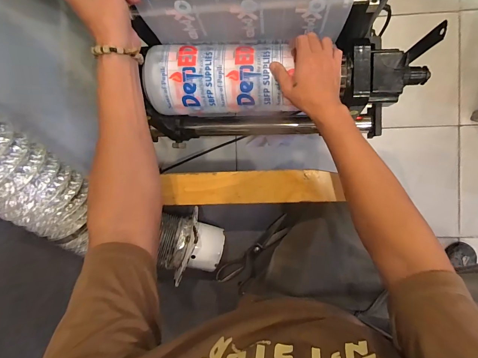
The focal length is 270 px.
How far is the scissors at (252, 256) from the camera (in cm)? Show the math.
Edge pixels: (283, 213), (233, 278)
True span across the line of sight ≈ 19.4 cm
Span in the image = sqrt((283 - 233)^2 + (278 - 213)^2) = 82 px
Distance = focal length * true span / span in the image = 270 * 19.4 / 82 = 63.9 cm
